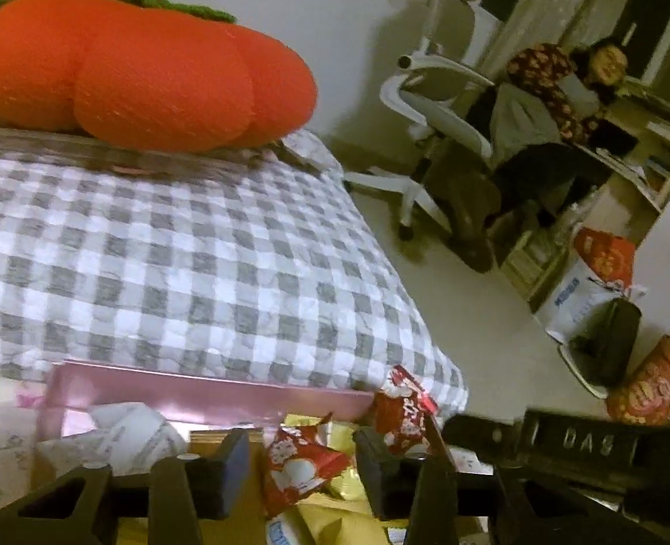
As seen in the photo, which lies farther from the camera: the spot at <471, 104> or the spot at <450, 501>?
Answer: The farther one is the spot at <471, 104>.
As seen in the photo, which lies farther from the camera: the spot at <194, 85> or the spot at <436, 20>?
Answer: The farther one is the spot at <436, 20>.
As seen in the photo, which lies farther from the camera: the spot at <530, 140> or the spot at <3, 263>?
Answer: The farther one is the spot at <530, 140>.
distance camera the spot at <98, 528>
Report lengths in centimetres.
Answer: About 6.0 centimeters.
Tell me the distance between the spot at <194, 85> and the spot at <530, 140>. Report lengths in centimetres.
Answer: Straight line: 141.1 centimeters.
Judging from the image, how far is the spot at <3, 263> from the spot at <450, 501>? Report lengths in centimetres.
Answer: About 26.0 centimeters.
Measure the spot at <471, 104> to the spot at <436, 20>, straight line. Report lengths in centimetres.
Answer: Approximately 40.8 centimeters.
